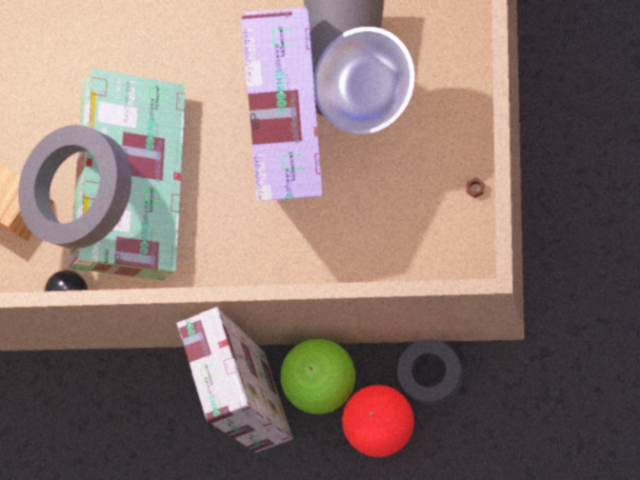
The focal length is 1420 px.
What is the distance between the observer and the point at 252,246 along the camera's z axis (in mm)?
1394

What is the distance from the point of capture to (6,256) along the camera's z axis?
1.441 metres

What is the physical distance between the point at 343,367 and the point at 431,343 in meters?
0.088

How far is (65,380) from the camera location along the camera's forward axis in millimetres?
1394

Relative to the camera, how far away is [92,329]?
1.316 m

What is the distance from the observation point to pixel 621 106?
136.7cm

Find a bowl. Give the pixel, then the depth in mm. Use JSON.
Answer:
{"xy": [363, 80], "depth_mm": 1340}

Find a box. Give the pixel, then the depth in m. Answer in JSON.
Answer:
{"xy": [233, 381], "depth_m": 1.175}

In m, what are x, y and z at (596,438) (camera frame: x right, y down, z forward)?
(0.248, 0.178, 1.282)

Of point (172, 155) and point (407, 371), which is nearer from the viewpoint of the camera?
point (407, 371)

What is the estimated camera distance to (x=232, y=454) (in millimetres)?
1340

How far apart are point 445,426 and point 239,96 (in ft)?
1.297

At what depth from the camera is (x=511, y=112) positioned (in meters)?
1.252

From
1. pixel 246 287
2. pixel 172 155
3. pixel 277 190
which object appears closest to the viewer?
pixel 246 287

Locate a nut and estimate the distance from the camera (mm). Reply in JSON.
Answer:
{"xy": [470, 184], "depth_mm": 1364}

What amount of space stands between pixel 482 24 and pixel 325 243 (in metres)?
0.270

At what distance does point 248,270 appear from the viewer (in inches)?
54.64

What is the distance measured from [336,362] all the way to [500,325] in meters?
0.151

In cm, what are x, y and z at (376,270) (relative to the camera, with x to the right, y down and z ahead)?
(5.4, 2.9, 136.3)

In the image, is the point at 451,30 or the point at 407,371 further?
the point at 451,30
